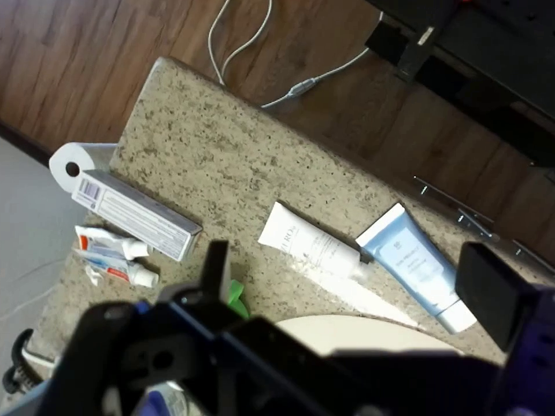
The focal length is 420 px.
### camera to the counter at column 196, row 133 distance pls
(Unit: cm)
Roughly 43.8cm

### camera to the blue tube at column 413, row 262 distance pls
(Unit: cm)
Roughly 38.6cm

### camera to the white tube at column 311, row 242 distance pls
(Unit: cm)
Roughly 40.0cm

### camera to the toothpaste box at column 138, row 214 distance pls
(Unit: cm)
Roughly 43.4cm

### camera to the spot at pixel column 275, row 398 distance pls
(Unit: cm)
Roughly 8.0cm

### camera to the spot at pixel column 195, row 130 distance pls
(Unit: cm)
Roughly 43.8cm

